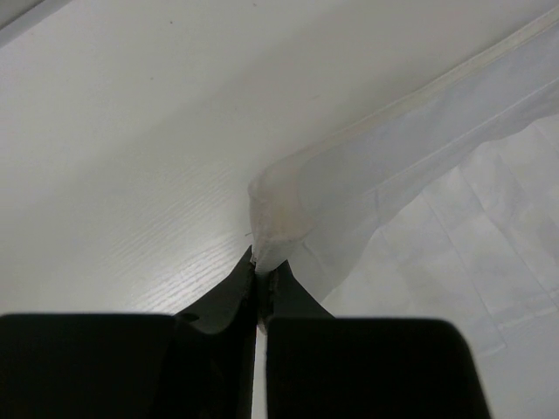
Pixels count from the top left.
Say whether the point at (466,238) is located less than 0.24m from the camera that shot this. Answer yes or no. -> no
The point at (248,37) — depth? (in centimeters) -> 33.2
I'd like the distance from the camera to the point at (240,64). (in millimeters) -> 332
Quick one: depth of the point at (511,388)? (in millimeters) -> 331
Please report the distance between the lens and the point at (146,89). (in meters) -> 0.327
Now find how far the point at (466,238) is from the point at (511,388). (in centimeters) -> 15.6
